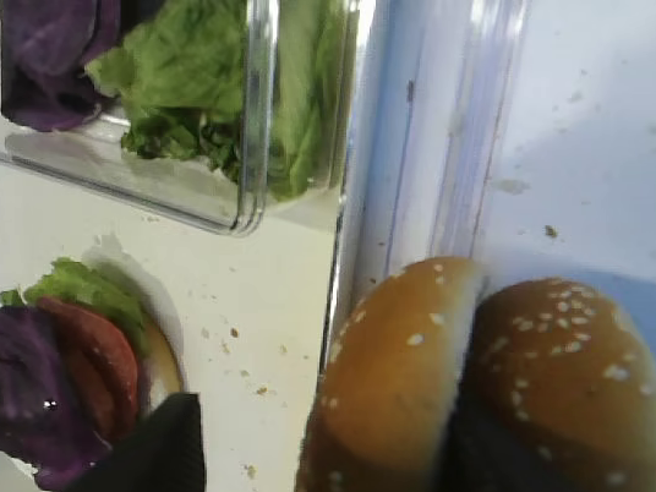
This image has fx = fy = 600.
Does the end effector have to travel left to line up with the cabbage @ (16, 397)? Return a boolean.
True
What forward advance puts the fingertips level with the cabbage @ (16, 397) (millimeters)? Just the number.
112
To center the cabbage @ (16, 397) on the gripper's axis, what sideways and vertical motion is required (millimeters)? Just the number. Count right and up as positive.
[-123, -62]
